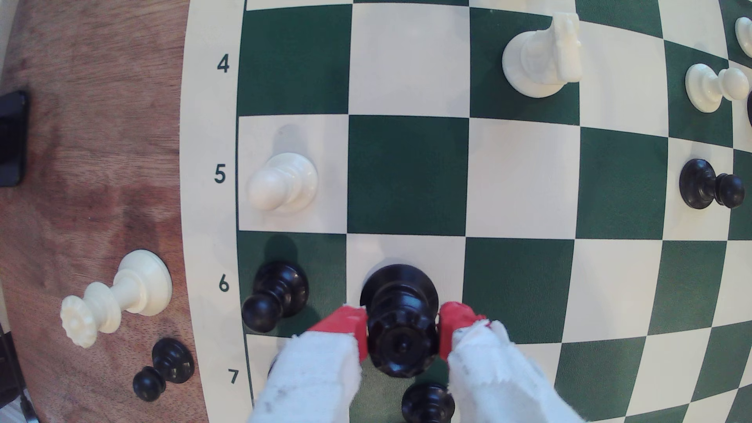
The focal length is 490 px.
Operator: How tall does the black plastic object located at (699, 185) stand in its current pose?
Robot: ~2.8 cm
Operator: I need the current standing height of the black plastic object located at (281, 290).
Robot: ~2.9 cm
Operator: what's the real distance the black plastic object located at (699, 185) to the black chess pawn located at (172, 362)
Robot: ~19.9 cm
